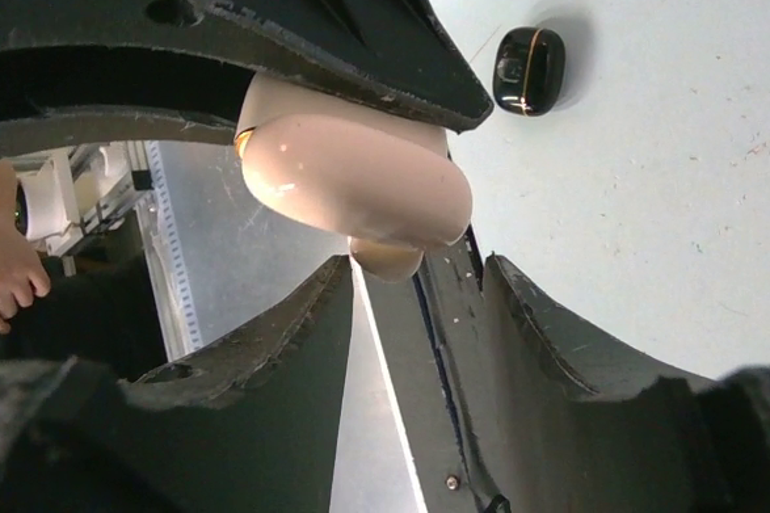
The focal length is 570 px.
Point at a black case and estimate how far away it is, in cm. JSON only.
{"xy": [529, 70], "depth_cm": 33.8}
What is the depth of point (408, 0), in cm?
14.2
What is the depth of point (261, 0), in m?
0.115
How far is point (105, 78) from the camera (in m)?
0.128
